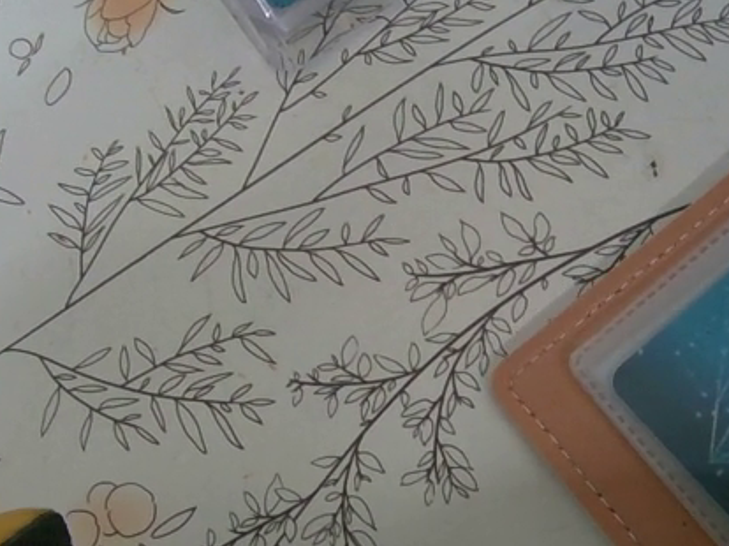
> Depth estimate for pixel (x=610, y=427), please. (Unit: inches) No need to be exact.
4 in
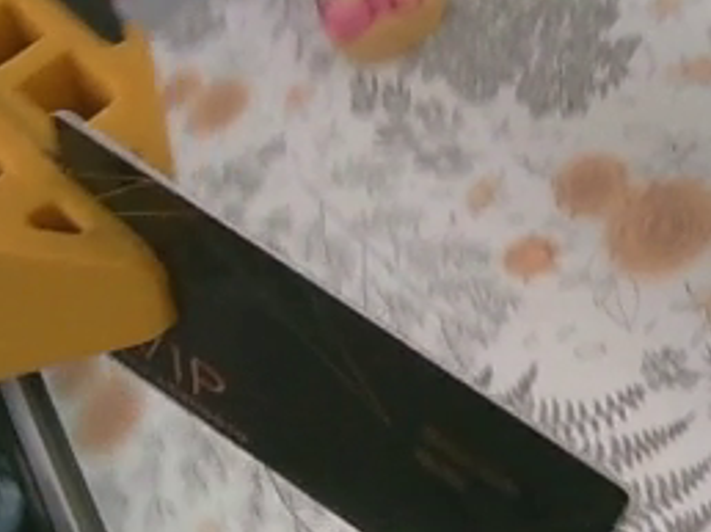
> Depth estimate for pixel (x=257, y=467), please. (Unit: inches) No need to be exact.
18 in
